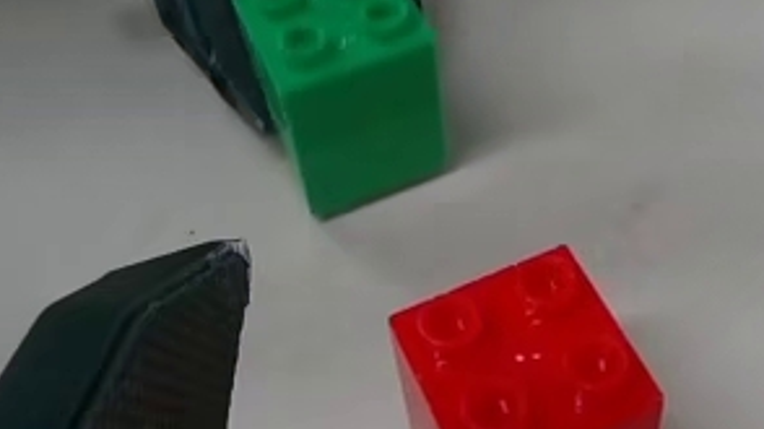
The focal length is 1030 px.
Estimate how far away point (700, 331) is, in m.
0.191
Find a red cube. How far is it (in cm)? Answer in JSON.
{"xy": [531, 396], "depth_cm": 14.7}
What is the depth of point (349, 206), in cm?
21.5
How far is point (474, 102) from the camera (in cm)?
23.3
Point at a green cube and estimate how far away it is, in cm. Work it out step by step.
Location: (341, 37)
Endpoints: (270, 105), (435, 48)
Size in pixels = √((435 − 270)² + (105 − 48)²) = 175 px
Real size ≈ 3.3 cm
Depth = focal length × real size ÷ size in pixels = 1030 × 3.3 ÷ 175 = 19.4 cm
